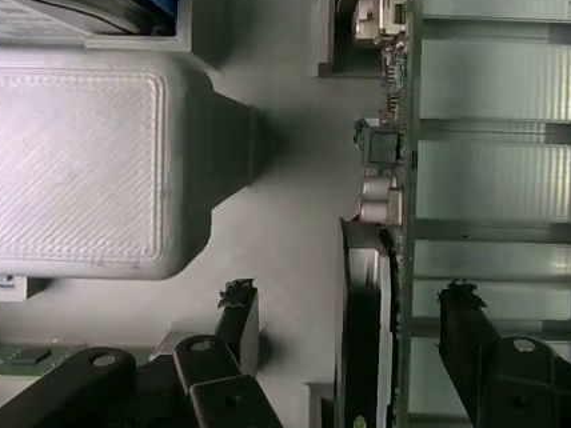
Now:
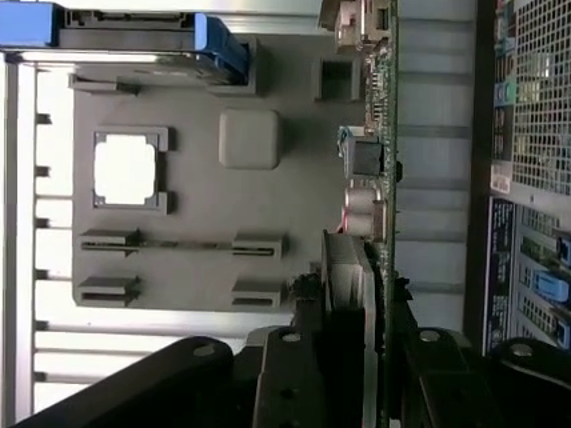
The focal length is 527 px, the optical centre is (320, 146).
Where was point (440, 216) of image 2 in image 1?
[556, 294]
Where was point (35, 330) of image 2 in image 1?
out of view
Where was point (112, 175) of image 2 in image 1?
out of view
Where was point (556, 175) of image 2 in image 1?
out of view
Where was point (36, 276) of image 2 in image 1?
out of view
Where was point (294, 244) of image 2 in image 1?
[278, 350]
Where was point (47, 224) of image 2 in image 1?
out of view
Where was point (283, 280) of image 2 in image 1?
hidden
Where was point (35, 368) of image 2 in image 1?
out of view
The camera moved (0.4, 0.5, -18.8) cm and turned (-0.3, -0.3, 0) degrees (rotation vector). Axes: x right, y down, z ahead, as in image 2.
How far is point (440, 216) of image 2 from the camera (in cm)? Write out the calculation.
Same point in image 1: (556, 294)
Lens distortion: small
Corrected for the turn = (556, 294) rotated by (0.3, 0.3, 0) degrees = (559, 291)
Disparity in x = 559 − 440 = 119 px
Pixels from centre = 559 − 320 = 239 px
Depth = (focal length × move right − pixels from centre × move ahead) ÷ disparity = (527 × 0.4 − 239 × (-18.8)) ÷ 119 = (210.8 − (-4493.2)) ÷ 119 = 4704 ÷ 119 = 39.5 cm
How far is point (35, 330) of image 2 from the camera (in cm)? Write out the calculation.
Same point in image 1: out of view, so can't triangulate
Depth by eye ≈ 40.5 cm
